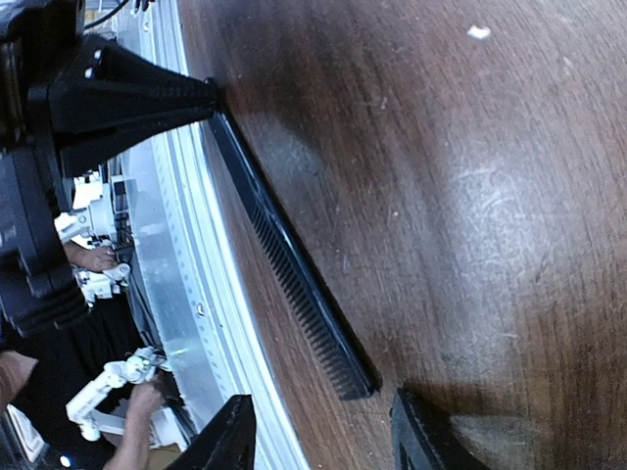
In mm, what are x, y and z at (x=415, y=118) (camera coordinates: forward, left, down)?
(72, -23, -26)

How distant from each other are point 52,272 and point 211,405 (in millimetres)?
339

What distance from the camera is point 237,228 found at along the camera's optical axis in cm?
16.6

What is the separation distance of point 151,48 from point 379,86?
30.1 centimetres

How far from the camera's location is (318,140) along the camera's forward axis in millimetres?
101

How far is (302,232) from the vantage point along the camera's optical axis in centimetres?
11.9

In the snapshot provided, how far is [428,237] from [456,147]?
2.2 centimetres

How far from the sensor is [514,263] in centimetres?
5.9

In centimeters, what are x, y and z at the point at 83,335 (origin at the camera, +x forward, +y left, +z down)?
(76.5, 67.9, 29.7)

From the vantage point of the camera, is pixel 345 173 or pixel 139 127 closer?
pixel 345 173

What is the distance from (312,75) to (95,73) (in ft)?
0.321

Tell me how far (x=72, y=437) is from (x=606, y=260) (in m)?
1.055

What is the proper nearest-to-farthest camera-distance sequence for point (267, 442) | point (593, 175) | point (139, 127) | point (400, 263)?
point (593, 175)
point (400, 263)
point (139, 127)
point (267, 442)

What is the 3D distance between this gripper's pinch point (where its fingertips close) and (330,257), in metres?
0.049

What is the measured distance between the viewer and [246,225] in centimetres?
15.6

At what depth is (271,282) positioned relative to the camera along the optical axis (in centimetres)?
14.7

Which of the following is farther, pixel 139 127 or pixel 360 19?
pixel 139 127

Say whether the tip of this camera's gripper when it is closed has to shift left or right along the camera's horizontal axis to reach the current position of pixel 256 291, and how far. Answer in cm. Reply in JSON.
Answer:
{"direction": "left", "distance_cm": 3.3}

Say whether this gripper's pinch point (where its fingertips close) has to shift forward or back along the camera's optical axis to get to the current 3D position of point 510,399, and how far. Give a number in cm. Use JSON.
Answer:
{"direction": "back", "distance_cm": 2.9}

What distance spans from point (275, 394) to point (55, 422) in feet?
2.978

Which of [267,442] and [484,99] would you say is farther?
[267,442]

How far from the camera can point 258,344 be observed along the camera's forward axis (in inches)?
6.89

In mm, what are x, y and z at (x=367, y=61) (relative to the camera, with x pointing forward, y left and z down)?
(78, -13, -45)

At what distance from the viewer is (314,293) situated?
0.116 m

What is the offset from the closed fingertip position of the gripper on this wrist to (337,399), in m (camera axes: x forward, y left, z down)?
(0.032, -0.006, 0.013)

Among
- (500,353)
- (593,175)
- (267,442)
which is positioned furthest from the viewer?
(267,442)

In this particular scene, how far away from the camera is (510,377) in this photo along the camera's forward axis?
6.3 cm
